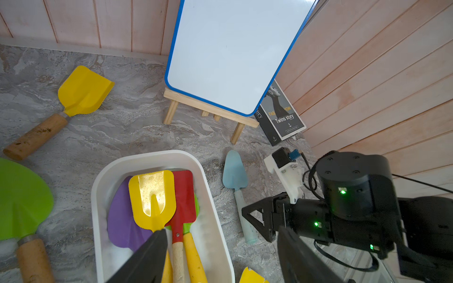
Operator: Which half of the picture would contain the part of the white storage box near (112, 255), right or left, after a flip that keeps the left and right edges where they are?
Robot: Left
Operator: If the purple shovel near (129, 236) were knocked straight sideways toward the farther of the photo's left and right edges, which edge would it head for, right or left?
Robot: Right
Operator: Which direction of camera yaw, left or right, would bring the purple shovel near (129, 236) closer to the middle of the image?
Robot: Left
